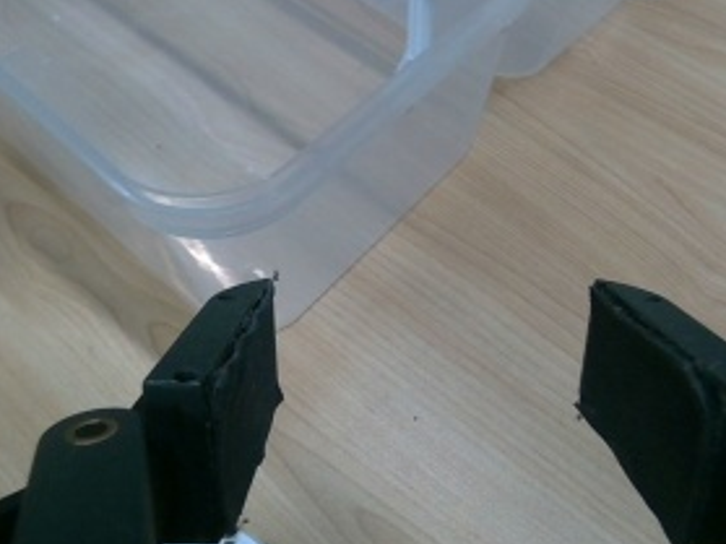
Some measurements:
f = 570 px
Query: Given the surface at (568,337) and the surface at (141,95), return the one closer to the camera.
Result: Closer: the surface at (568,337)
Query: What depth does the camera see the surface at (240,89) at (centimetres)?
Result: Estimated at 31.4 cm.
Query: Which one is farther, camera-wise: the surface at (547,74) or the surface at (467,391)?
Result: The surface at (547,74), it's more distant.
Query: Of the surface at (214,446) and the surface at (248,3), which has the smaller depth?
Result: Looks like the surface at (214,446).
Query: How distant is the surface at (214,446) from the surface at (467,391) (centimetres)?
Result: Estimated: 17.8 cm.
